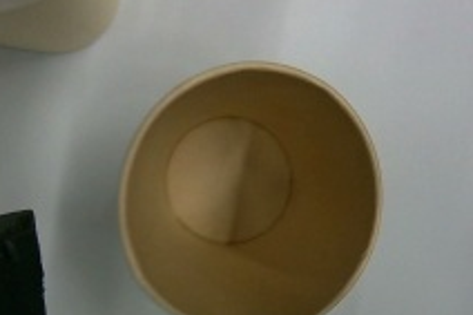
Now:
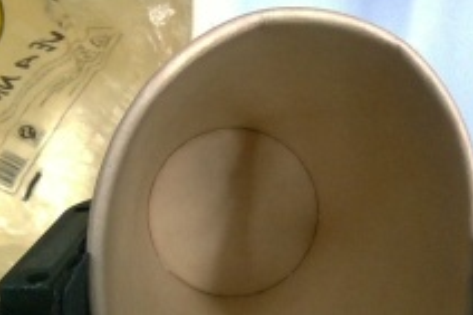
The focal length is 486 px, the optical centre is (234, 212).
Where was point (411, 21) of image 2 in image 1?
out of view
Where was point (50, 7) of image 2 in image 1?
out of view
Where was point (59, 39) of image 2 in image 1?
out of view
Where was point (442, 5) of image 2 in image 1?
out of view
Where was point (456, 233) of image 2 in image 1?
on the gripper
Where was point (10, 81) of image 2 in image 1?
out of view
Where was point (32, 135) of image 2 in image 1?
out of view
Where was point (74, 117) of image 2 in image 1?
out of view
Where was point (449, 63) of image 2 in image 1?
out of view
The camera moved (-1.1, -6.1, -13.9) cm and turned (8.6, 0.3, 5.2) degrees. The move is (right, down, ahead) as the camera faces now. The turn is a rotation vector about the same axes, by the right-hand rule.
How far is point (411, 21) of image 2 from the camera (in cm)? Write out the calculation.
Same point in image 1: out of view, so can't triangulate
Depth ≈ 36.7 cm
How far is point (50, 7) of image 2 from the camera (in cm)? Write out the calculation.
Same point in image 1: out of view, so can't triangulate
Depth ≈ 24.2 cm
